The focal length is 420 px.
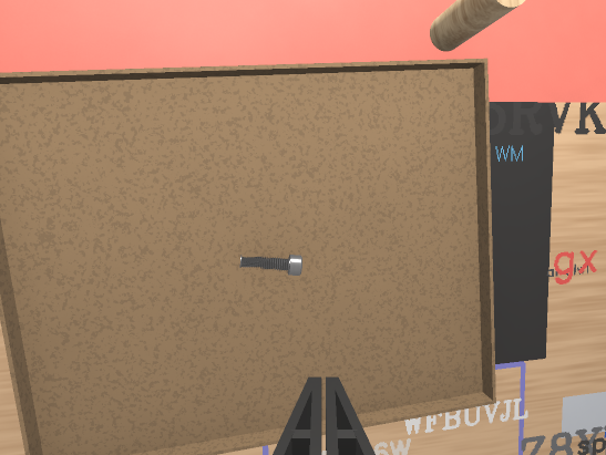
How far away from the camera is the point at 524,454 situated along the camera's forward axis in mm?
298

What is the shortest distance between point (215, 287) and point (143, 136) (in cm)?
9.5

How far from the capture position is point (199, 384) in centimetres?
25.5

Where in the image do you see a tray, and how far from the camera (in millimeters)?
[170, 225], 245 millimeters

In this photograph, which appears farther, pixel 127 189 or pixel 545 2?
pixel 545 2

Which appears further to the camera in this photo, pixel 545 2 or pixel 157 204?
pixel 545 2

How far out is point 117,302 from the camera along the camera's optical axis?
0.244m

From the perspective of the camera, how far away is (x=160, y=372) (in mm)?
251

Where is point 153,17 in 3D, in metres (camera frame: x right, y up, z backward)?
(-0.083, 0.117, -0.237)

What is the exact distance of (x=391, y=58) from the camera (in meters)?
0.258

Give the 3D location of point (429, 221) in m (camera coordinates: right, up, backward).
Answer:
(0.082, 0.003, -0.268)

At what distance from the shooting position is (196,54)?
24.2cm

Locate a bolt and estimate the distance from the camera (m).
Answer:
[275,264], 0.247 m

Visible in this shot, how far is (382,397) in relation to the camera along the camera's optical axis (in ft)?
0.898

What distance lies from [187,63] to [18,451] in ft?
0.809

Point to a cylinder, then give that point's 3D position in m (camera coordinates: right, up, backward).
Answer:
(479, 9), at (0.089, 0.110, -0.211)

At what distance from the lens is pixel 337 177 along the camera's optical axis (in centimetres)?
25.6

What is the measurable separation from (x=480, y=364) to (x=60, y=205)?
28.3 cm

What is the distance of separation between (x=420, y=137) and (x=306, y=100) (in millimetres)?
76
